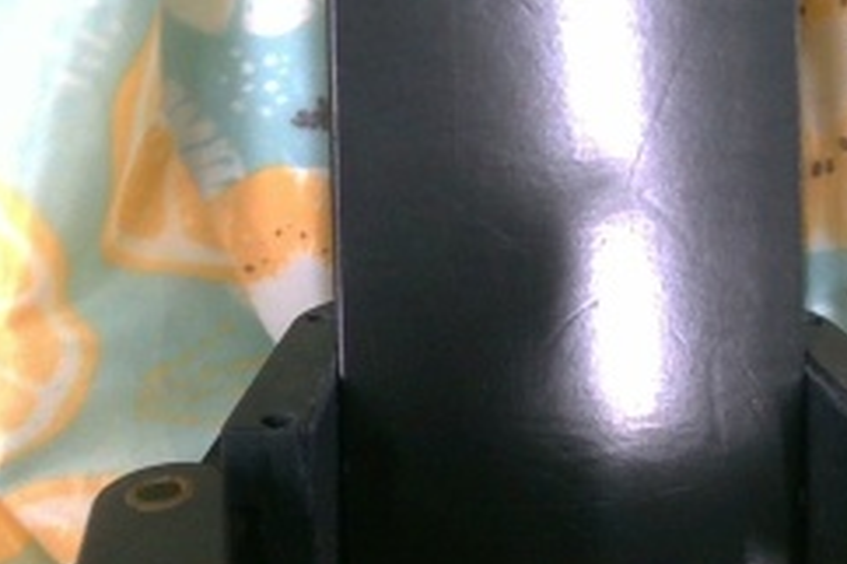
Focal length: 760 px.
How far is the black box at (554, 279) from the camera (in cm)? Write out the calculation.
True span ≈ 5.2 cm
Opposite edges: (337, 284), (802, 275)
Apparent span = √((802 − 337)² + (284 − 275)²) = 465 px
Distance = focal length × true span / apparent span = 760 × 5.2 / 465 = 8.5 cm
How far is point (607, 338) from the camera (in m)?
0.084
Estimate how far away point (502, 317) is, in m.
0.085
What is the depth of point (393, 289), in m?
0.086
